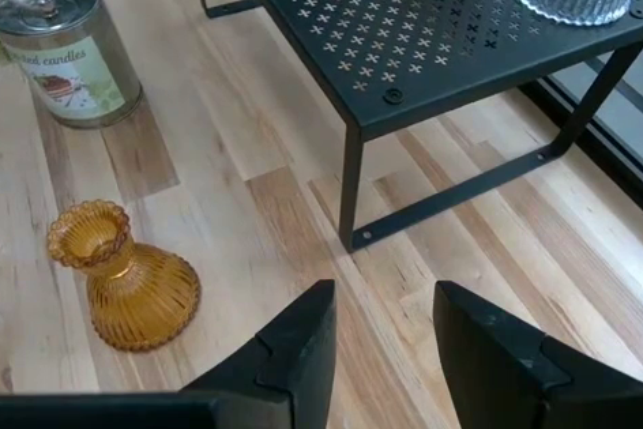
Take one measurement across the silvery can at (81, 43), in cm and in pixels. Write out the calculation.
True size ≈ 7.0 cm
Edge pixels: (23, 69), (115, 29)
Apparent size = √((115 - 23)² + (69 - 29)²) = 100 px
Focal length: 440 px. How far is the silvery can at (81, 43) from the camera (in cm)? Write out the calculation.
Depth = focal length × true size / apparent size = 440 × 7.0 / 100 = 30.8 cm
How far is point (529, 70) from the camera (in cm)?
23.0
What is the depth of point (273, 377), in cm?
6.1
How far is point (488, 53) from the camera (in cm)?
23.1
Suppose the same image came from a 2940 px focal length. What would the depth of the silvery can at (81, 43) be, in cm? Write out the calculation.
Depth = focal length × true size / apparent size = 2940 × 7.0 / 100 = 205.8 cm
